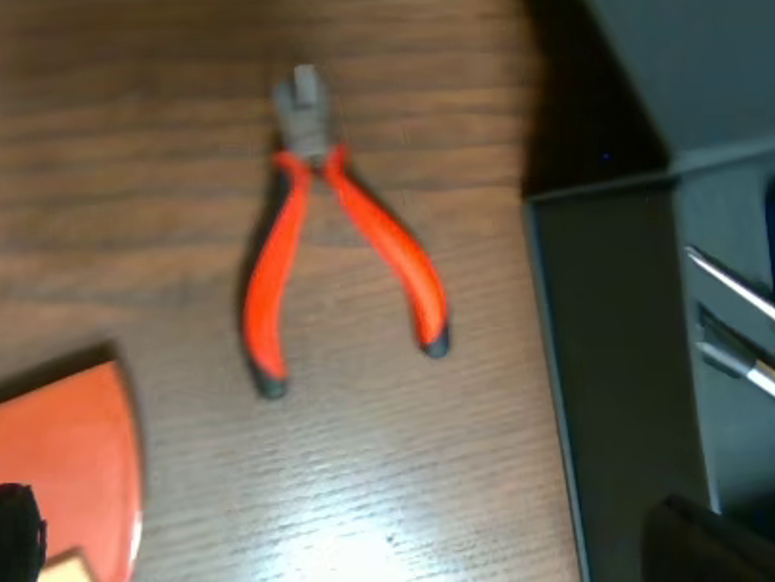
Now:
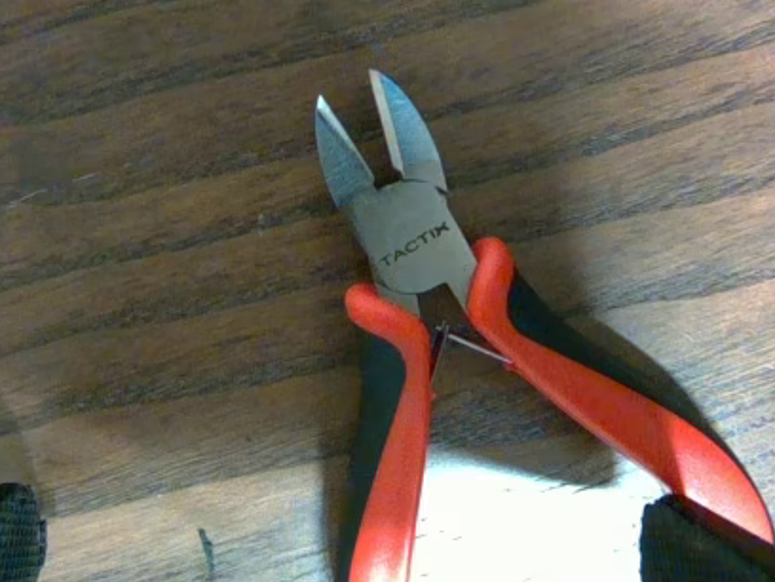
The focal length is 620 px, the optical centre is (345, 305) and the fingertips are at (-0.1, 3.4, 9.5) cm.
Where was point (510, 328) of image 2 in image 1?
[343, 179]
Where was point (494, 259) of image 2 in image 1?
[340, 153]
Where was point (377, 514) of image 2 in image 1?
[265, 264]
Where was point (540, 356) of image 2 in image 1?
[353, 197]
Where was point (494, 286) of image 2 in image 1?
[338, 158]
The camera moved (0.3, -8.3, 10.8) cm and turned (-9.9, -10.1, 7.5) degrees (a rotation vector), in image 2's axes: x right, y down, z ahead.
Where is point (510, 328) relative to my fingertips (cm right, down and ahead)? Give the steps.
In image 1: (343, 179)
Lens distortion: small
Corrected for the turn = (343, 179) rotated by (9.9, 10.1, -7.5) degrees = (431, 54)
Parallax in y = 54 - 328 = -274 px
Pixels from centre = 54 - 305 = -251 px
Depth = (focal length × move down - pixels from centre × move ahead) / parallax = (620 × (-8.3) - (-251) × 10.8) / (-274) = (-5146 - (-2710.8)) / (-274) = -2435.2 / (-274) = 8.9 cm
Right of the camera = (x - centre x) × depth / focal length = (510 - 345) × 8.9 / 620 = 2.4 cm
Down from the camera = (y - centre y) × depth / focal length = (328 - 305) × 8.9 / 620 = 0.3 cm
From the fingertips = (right, down, depth) - fingertips = (2.4, 0.3, 8.9) - (-0.1, 3.4, 9.5) = (2.5, -3.1, -0.6) cm
If I closed now, would that point be between the fingertips? no
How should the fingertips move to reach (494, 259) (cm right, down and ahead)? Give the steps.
In image 1: (340, 153)
Lens distortion: small
Corrected for the turn = (340, 153) rotated by (9.9, 10.1, -7.5) degrees = (424, 25)
Parallax in y = 25 - 259 = -234 px
Pixels from centre = 25 - 305 = -280 px
Depth = (focal length × move down - pixels from centre × move ahead) / parallax = (620 × (-8.3) - (-280) × 10.8) / (-234) = (-5146 - (-3024)) / (-234) = -2122 / (-234) = 9.1 cm
Right of the camera = (x - centre x) × depth / focal length = (494 - 345) × 9.1 / 620 = 2.2 cm
Down from the camera = (y - centre y) × depth / focal length = (259 - 305) × 9.1 / 620 = -0.7 cm
From the fingertips = (right, down, depth) - fingertips = (2.2, -0.7, 9.1) - (-0.1, 3.4, 9.5) = (2.3, -4.1, -0.4) cm
If I closed now, would that point be between the fingertips? no
